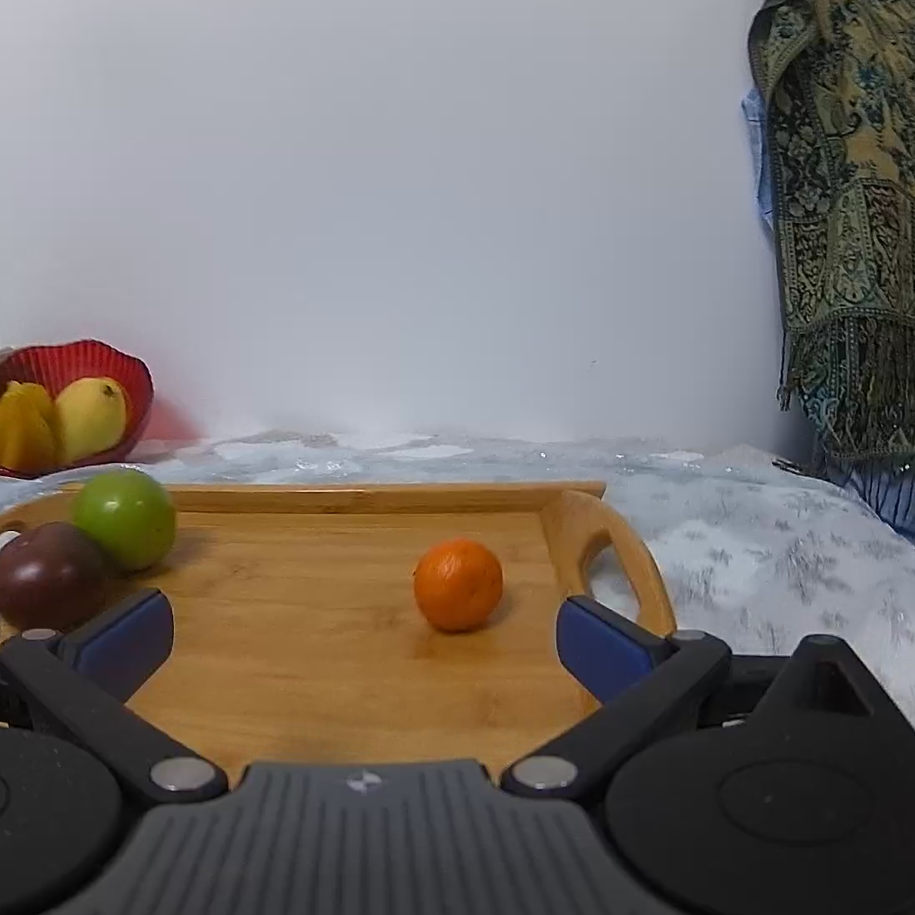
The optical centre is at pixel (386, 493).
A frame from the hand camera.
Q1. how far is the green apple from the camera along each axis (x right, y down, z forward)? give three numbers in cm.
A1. [-13.0, 3.4, 31.3]

